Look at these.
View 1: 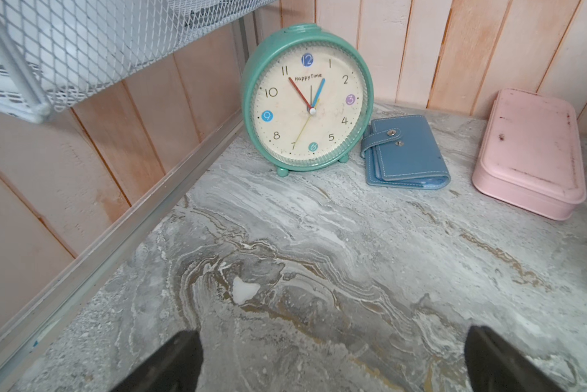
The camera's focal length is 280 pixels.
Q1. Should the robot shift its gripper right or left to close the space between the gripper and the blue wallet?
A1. right

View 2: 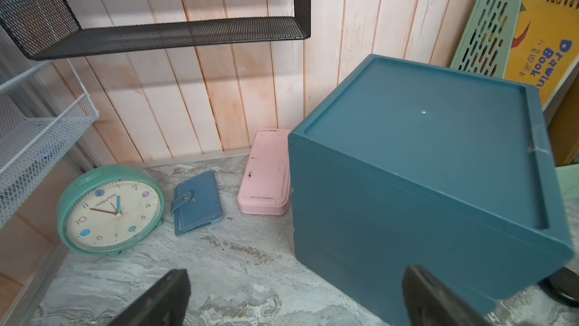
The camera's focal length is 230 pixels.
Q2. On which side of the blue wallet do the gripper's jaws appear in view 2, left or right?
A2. right

